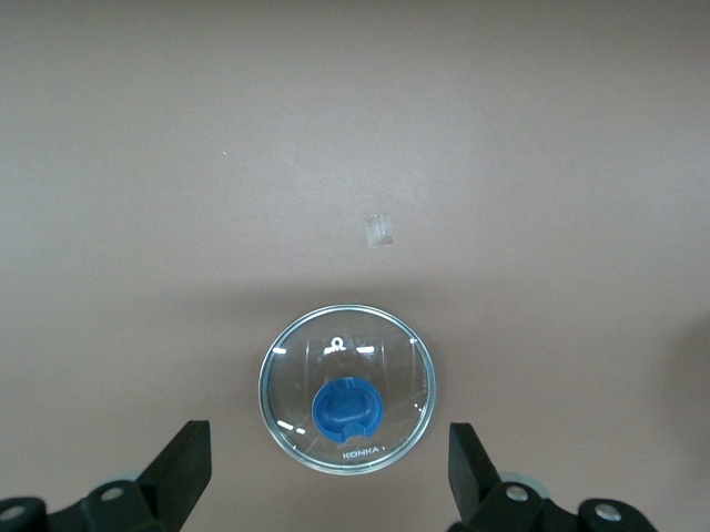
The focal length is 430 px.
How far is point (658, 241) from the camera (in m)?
0.420
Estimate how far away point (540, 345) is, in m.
0.425
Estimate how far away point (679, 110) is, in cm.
40.9
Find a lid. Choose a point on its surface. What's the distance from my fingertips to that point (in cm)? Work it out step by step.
Where the fingertips would meet: at (331, 433), depth ≈ 16.4 cm
Lid: at (348, 387), depth ≈ 37.0 cm
Forward = object depth - fingertip depth = 37.0 - 16.4 = 20.6 cm
Right of the fingertips ≈ 0.2 cm
Down from the fingertips ≈ 3.8 cm
Total distance = sqrt(forward^2 + right^2 + down^2) = sqrt(20.6^2 + 0.2^2 + 3.8^2) = 20.9 cm
